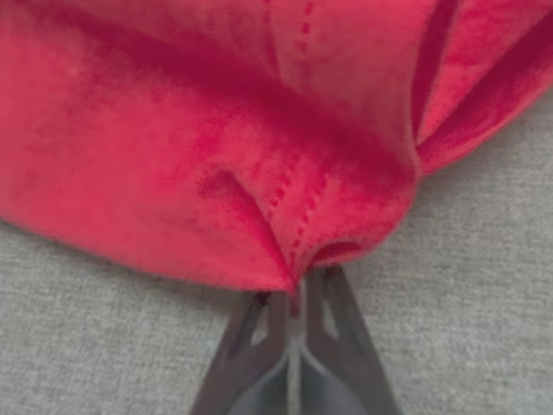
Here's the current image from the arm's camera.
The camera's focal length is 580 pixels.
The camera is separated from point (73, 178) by 12 cm.
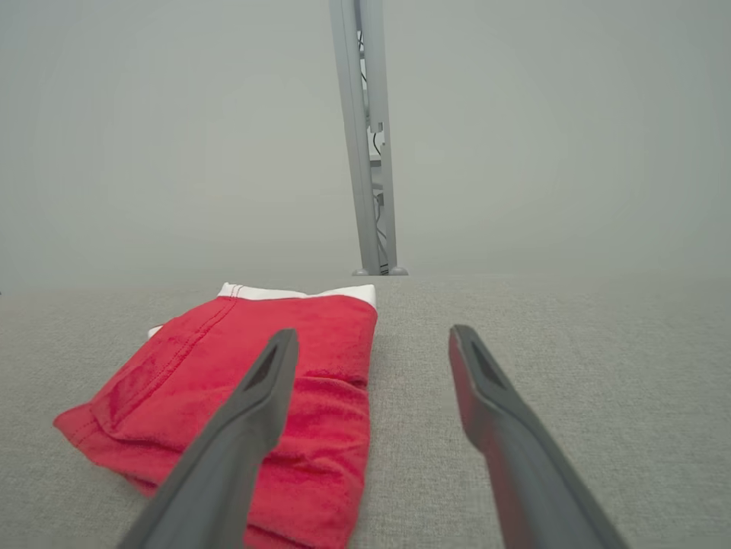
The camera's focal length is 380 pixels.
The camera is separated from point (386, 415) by 23 cm.
